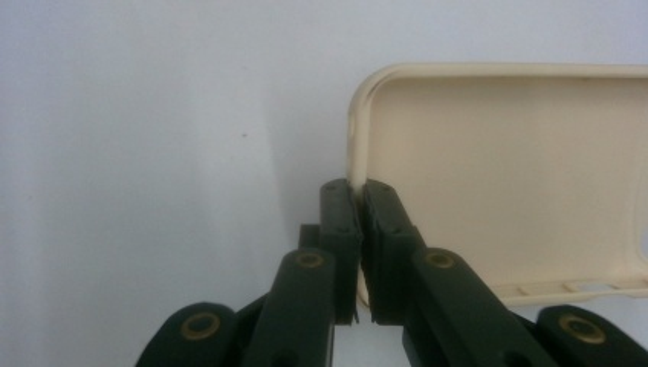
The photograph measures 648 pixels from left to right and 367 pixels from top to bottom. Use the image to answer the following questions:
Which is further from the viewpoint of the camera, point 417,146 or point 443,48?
point 443,48

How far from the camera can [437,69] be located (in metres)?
0.113

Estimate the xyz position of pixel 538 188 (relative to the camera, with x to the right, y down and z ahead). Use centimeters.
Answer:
(10.1, 0.2, 15.4)

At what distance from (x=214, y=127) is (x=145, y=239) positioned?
0.058 metres

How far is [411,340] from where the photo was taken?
0.072 metres

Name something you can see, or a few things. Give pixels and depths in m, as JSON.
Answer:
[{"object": "case", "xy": [505, 167], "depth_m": 0.147}]

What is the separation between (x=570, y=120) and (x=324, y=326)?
0.499ft

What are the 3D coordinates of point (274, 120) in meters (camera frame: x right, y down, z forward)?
(-0.023, -0.031, 0.160)

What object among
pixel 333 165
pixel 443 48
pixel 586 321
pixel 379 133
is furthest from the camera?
pixel 443 48

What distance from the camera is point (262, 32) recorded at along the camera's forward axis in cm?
16.6

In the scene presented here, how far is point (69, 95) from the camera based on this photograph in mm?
147

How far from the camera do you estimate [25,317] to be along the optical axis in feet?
0.432

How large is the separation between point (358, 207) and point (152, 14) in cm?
14.0

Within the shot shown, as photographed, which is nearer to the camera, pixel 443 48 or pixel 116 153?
pixel 116 153

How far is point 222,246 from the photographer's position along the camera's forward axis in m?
0.146

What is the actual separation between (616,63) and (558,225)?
115 mm

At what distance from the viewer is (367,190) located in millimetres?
100

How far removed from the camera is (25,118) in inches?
5.65
